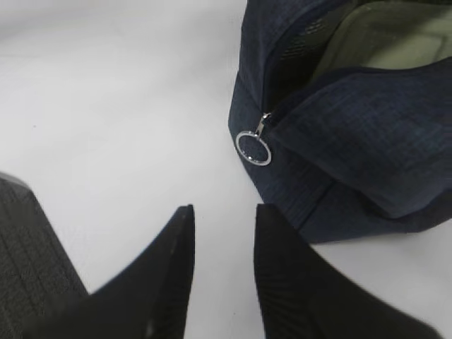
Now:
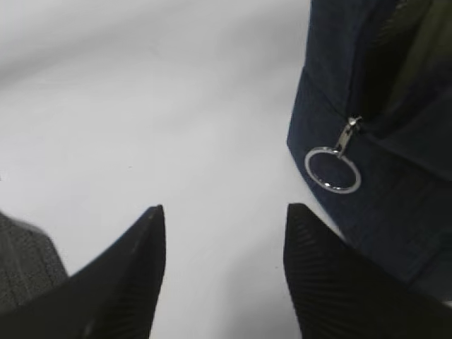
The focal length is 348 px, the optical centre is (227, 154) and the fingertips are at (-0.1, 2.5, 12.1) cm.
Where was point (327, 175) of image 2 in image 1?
[250, 152]
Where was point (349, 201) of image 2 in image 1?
[265, 171]
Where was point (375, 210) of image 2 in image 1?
[279, 178]
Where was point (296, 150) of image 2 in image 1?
[233, 131]
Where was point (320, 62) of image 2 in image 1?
[247, 72]
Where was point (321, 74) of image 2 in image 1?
[248, 80]
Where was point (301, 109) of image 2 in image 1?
[236, 102]
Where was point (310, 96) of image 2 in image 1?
[242, 93]
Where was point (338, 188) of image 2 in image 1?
[257, 161]
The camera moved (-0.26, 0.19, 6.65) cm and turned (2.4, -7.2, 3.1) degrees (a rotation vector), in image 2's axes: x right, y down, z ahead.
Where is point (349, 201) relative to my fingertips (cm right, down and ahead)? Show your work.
Match in image 1: (265, 171)
Lens distortion: small
Corrected for the turn = (265, 171) rotated by (-2.4, 7.2, -3.1) degrees = (312, 183)
Parallax in x = 312 - 349 = -37 px
Pixels from centre = 312 - 227 = 85 px
Depth = (focal length * move right - pixels from centre * move ahead) / parallax = (348 * (-0.26) - 85 * 6.65) / (-37) = (-90.48 - 565.25) / (-37) = -655.73 / (-37) = 17.7 cm
Right of the camera = (x - centre x) * depth / focal length = (349 - 227) * 17.7 / 348 = 6.2 cm
Down from the camera = (y - centre y) * depth / focal length = (201 - 154) * 17.7 / 348 = 2.4 cm
From the fingertips = (right, down, depth) - fingertips = (6.2, 2.4, 17.7) - (-0.1, 2.5, 12.1) = (6.3, -0.1, 5.6) cm
Between the fingers? no
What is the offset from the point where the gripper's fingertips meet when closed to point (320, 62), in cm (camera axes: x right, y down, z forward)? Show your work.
Match in image 1: (247, 72)
Lens distortion: small
Corrected for the turn = (247, 72) rotated by (-2.4, 7.2, -3.1) degrees = (287, 84)
Parallax in x = 287 - 320 = -33 px
Pixels from centre = 287 - 227 = 60 px
Depth = (focal length * move right - pixels from centre * move ahead) / parallax = (348 * (-0.26) - 60 * 6.65) / (-33) = (-90.48 - 399) / (-33) = -489.48 / (-33) = 14.8 cm
Right of the camera = (x - centre x) * depth / focal length = (320 - 227) * 14.8 / 348 = 4.0 cm
Down from the camera = (y - centre y) * depth / focal length = (62 - 154) * 14.8 / 348 = -3.9 cm
From the fingertips = (right, down, depth) - fingertips = (4.0, -3.9, 14.8) - (-0.1, 2.5, 12.1) = (4.1, -6.4, 2.7) cm
Between the fingers? no
